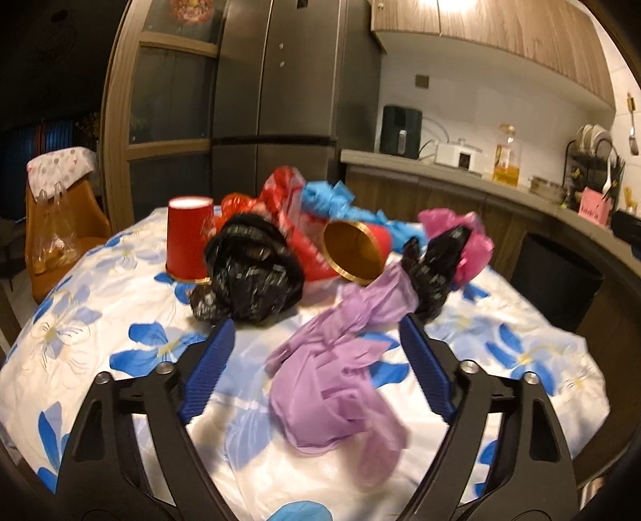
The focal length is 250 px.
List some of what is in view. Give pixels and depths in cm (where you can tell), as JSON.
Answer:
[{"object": "upright red cup", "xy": [188, 237], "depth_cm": 23.1}, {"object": "orange chair", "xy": [85, 211]}, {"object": "flowered tablecloth", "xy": [119, 320], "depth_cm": 16.7}, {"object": "black bag", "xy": [248, 276], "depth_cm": 18.9}, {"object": "crumpled purple bag", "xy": [332, 377], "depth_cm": 12.8}, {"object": "pink bag", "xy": [473, 242]}]

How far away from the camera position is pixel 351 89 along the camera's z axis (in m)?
0.918

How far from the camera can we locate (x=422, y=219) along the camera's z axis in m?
0.322

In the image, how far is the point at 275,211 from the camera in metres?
0.224

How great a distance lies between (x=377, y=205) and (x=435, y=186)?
0.884 feet

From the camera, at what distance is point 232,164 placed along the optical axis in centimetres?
113.3

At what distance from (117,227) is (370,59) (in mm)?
1548

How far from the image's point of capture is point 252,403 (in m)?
0.133

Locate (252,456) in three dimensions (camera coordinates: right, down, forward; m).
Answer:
(-0.037, 0.115, 0.100)

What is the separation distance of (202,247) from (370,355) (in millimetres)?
197

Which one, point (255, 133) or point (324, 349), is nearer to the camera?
point (324, 349)

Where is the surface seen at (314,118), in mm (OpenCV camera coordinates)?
(-12, -547, 869)

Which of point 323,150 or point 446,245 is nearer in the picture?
point 446,245

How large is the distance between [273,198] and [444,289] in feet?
0.648

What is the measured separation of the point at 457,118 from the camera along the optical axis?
1128 mm

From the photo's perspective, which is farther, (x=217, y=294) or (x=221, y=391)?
(x=217, y=294)

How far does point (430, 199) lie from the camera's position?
0.908m

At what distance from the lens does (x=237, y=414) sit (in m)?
0.124
